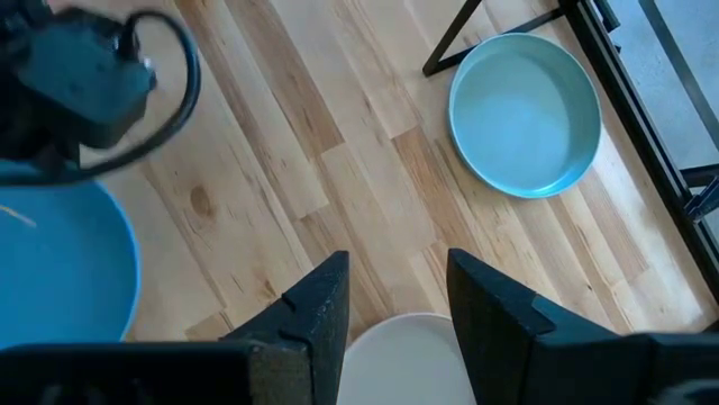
the blue plate at (525,116) up/down from approach axis (gripper frame) (millimeters) = 2 up
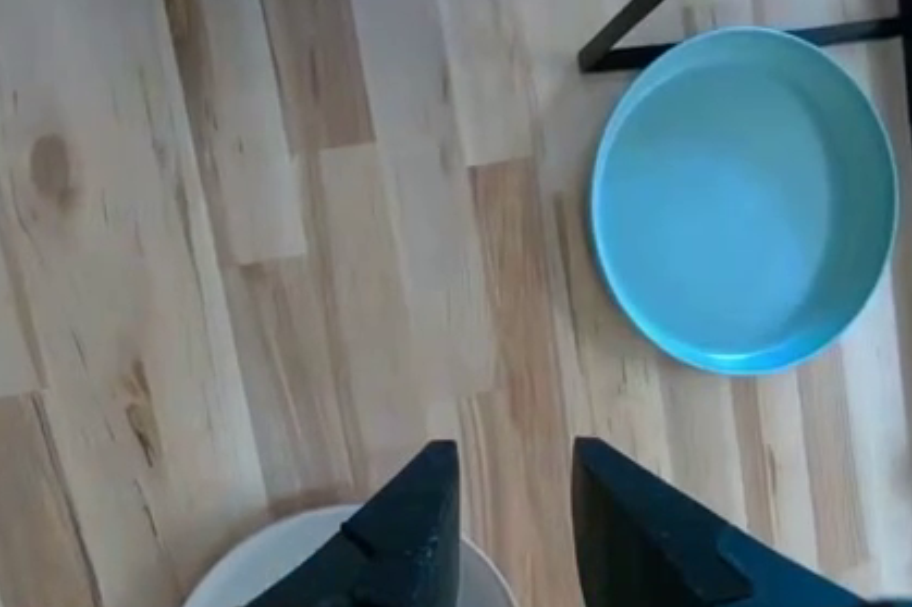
the blue plate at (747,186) up/down from approach axis (gripper frame) (millimeters) = 3 up
